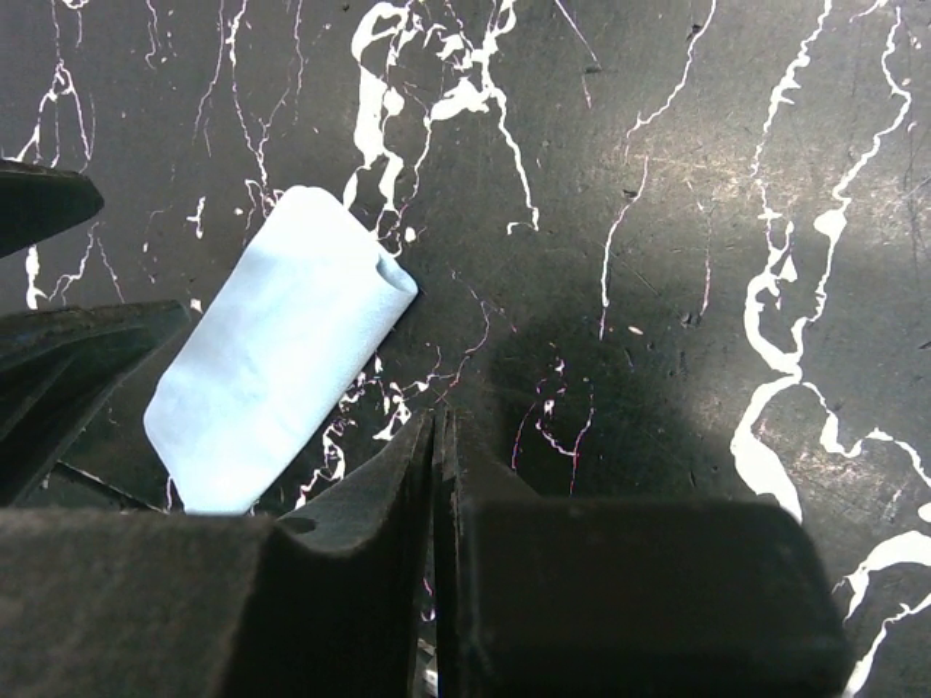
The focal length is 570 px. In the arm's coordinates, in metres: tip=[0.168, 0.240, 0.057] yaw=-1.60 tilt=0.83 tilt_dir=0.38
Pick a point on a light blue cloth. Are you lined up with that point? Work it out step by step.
Light blue cloth: pixel (314, 294)
Where the gripper would land, going straight down: (491, 389)
Offset right in the picture ≈ -0.066 m
Offset up in the picture ≈ 0.030 m
Picture right, in the arm's axes = (cos(yaw), sin(yaw)) = (cos(-1.60), sin(-1.60)) = (-0.029, -1.000)
Picture up, in the arm's axes = (-sin(yaw), cos(yaw)) = (1.000, -0.029)
Move = offset right · picture right + offset up · picture up = -0.066 · (-0.029, -1.000) + 0.030 · (1.000, -0.029) = (0.032, 0.065) m
Goal = tip + move = (0.168, 0.240) + (0.032, 0.065) = (0.200, 0.305) m
Distance to move = √(0.032² + 0.065²) = 0.072 m
Lined up (within 0.02 m)? 0.072 ≥ 0.02, so no
